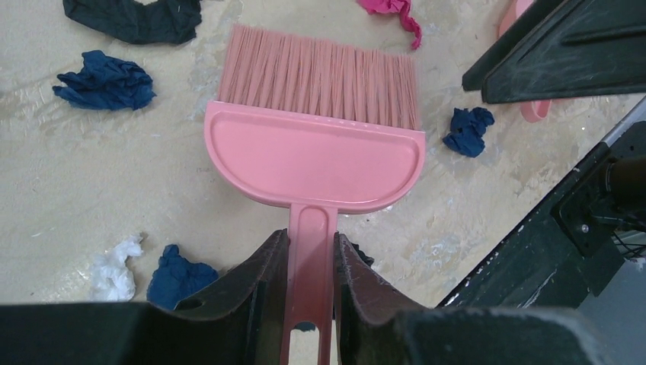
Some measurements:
Which would the camera see as farther away: the blue scrap @ [110, 87] or the pink brush @ [324, 165]? Format: JSON
Answer:
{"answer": "blue scrap"}
Does the blue scrap @ [110, 87] fit in 3 in of space side to side? Format: JSON
Answer:
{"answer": true}
